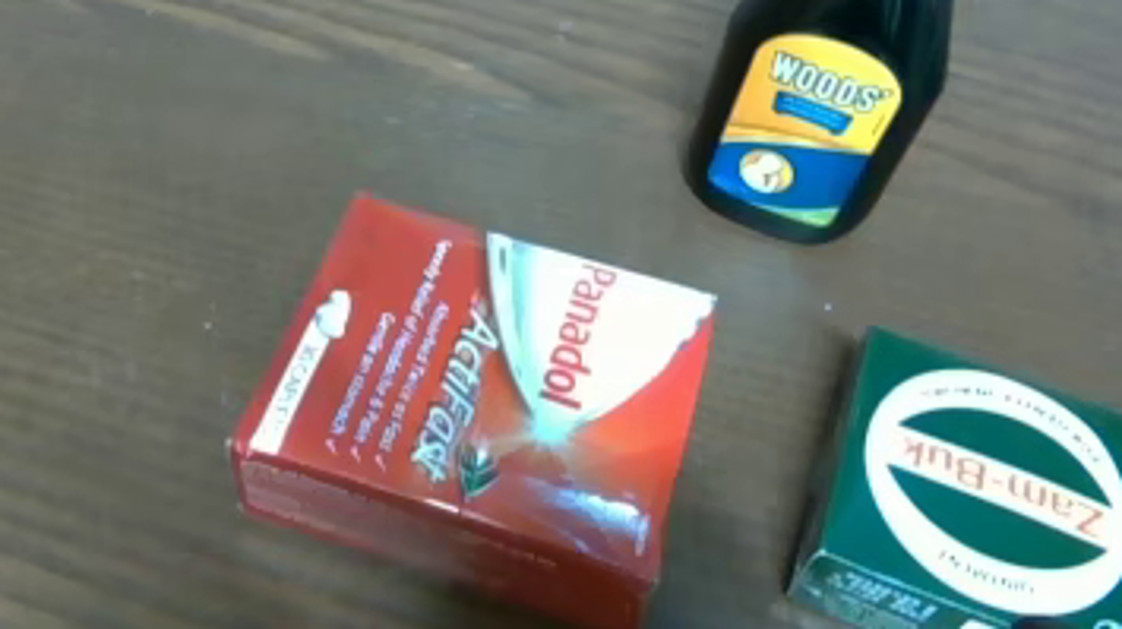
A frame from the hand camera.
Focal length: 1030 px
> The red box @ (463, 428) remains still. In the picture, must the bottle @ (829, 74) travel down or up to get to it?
down
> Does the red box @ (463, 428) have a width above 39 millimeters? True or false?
true
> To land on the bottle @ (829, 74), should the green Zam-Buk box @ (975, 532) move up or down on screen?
up
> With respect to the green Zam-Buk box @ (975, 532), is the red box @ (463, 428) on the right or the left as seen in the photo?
left
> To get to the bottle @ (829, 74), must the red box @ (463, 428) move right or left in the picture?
right
